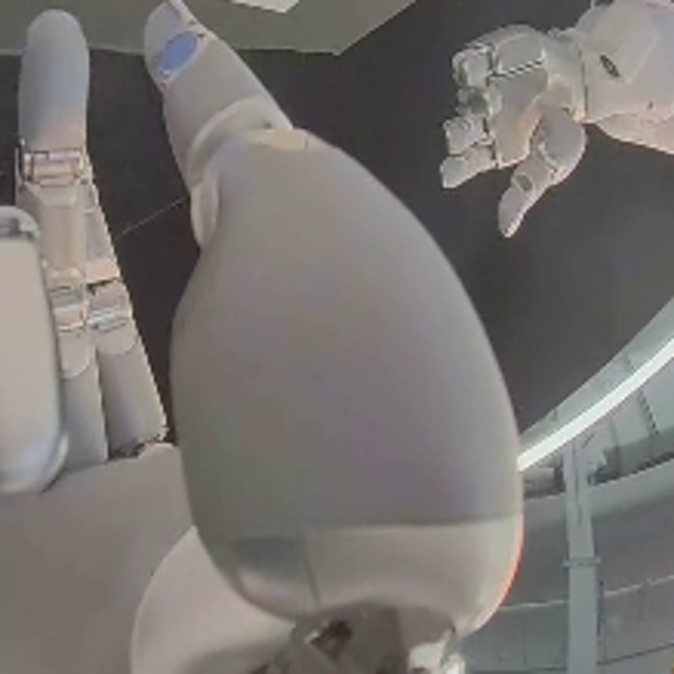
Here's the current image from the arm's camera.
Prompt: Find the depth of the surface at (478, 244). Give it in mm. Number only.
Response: 1133

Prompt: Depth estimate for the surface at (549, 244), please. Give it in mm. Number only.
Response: 1120

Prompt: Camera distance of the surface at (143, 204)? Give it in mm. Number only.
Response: 826

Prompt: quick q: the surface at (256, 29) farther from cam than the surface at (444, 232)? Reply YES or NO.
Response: NO

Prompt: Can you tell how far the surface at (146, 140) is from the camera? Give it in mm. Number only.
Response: 794

